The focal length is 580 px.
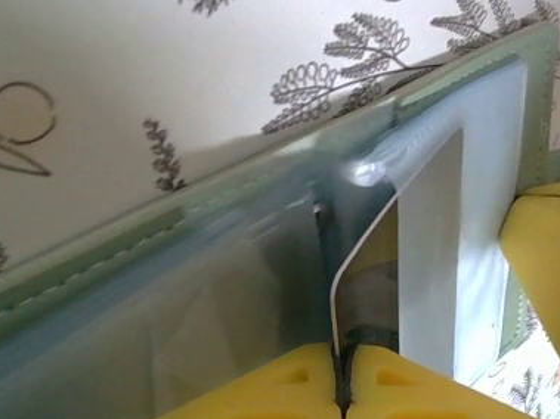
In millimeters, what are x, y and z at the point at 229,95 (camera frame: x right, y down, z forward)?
(-7, -16, 82)

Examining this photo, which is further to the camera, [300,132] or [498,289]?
[498,289]

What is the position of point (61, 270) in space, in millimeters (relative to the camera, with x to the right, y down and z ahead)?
(-28, 8, 77)

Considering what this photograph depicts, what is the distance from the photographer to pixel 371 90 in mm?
101

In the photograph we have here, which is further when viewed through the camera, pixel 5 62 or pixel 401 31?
pixel 401 31

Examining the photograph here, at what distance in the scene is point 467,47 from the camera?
0.115m

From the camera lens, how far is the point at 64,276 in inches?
3.04

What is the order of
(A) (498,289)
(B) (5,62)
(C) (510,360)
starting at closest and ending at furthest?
(B) (5,62) < (A) (498,289) < (C) (510,360)

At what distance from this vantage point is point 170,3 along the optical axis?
0.071 metres

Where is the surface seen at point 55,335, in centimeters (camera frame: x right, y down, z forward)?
(-2.8, 1.6, 7.7)

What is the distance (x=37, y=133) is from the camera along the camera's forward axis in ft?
0.223

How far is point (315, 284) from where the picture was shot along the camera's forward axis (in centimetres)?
10.7

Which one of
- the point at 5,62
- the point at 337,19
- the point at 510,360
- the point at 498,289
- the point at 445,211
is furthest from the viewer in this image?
the point at 510,360

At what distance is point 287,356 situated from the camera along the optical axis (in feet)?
0.291

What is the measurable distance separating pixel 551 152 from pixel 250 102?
0.368 feet

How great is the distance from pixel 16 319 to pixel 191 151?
0.100ft

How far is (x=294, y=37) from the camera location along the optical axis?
8.6cm

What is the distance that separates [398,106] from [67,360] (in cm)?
6.9

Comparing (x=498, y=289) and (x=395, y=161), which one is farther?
(x=498, y=289)

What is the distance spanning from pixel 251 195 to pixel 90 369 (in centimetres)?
3.3

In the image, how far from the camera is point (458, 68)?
11.3 cm
